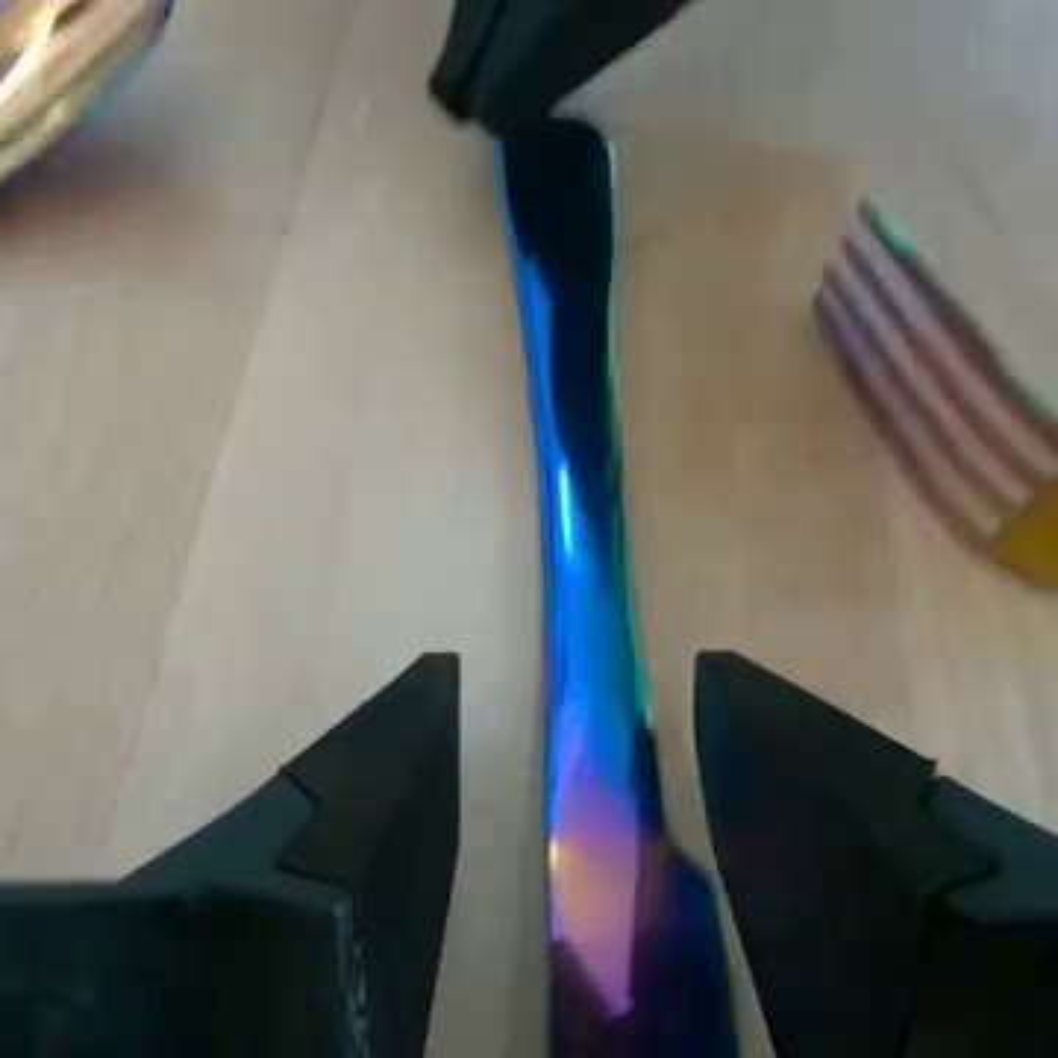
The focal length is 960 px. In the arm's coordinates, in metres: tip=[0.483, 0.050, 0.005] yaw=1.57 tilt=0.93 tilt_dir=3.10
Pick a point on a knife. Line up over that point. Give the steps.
Knife: at (565, 504)
Spot straight below the gripper: (589, 703)
Gap right in the image ≈ -0.002 m
Gap up in the image ≈ 0.027 m
Image right, in the arm's axes = (cos(yaw), sin(yaw)) = (cos(1.57), sin(1.57)) = (0.001, 1.000)
Image up, in the arm's axes = (-sin(yaw), cos(yaw)) = (-1.000, 0.001)
Move = gap right · image right + gap up · image up = -0.002 · (0.001, 1.000) + 0.027 · (-1.000, 0.001) = (-0.027, -0.002) m
Target = tip + move = (0.483, 0.050) + (-0.027, -0.002) = (0.456, 0.048) m
Length of the move = √((-0.027)² + (-0.002)²) = 0.027 m
Lined up before moving (within 0.02 m)? 0.027 ≥ 0.02, so no
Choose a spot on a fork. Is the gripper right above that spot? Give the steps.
Fork: at (1027, 504)
Spot straight below the gripper: (589, 703)
Gap right in the image ≈ 0.056 m
Gap up in the image ≈ 0.025 m
Image right, in the arm's axes = (cos(yaw), sin(yaw)) = (cos(1.57), sin(1.57)) = (0.001, 1.000)
Image up, in the arm's axes = (-sin(yaw), cos(yaw)) = (-1.000, 0.001)
Move = gap right · image right + gap up · image up = 0.056 · (0.001, 1.000) + 0.025 · (-1.000, 0.001) = (-0.025, 0.056) m
Target = tip + move = (0.483, 0.050) + (-0.025, 0.056) = (0.458, 0.106) m
Length of the move = √((-0.025)² + 0.056²) = 0.061 m
Lined up (within 0.02 m)? 0.061 ≥ 0.02, so no
